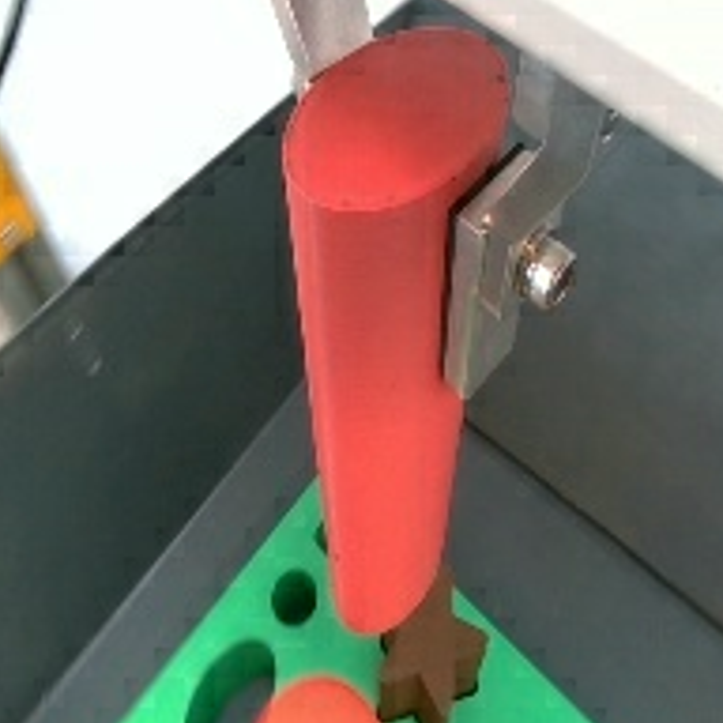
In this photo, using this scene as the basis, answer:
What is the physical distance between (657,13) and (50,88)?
15.05 inches

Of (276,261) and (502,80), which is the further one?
(276,261)

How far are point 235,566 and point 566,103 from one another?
34.9 centimetres

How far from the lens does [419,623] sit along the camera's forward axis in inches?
10.81

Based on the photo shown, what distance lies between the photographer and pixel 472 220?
0.108 m

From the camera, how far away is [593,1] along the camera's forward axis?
72 mm

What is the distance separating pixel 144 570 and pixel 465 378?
0.331 metres

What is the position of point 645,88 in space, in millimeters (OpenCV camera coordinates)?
(35, -25, 71)

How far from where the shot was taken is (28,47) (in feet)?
1.147

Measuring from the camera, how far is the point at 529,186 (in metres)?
0.109

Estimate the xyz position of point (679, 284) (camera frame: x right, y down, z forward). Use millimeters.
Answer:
(201, -37, 364)

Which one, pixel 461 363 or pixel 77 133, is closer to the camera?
pixel 461 363

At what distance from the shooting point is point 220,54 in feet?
1.502

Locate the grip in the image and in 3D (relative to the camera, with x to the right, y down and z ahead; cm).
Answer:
(397, 246), at (0.7, -1.6, 11.2)

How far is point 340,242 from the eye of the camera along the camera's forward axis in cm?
11.3

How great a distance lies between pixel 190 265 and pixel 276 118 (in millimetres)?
91

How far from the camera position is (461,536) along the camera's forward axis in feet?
1.321

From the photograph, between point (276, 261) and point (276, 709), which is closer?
point (276, 709)
